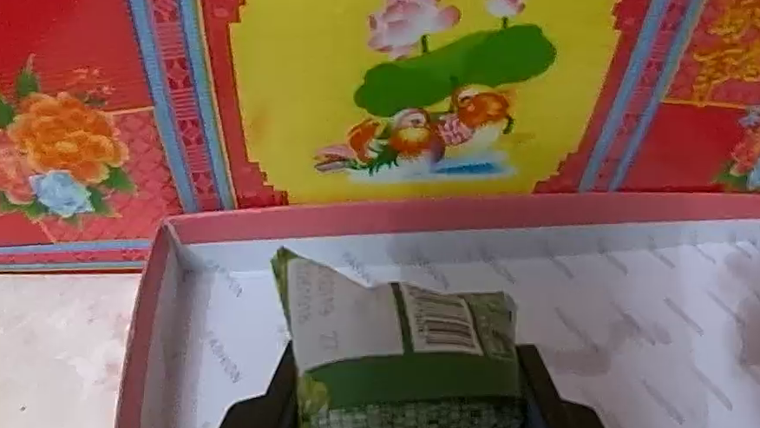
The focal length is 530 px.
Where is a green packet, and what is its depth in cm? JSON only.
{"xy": [408, 372], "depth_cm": 9.3}
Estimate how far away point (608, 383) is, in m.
0.18
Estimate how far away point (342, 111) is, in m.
0.16
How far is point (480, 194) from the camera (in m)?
0.20
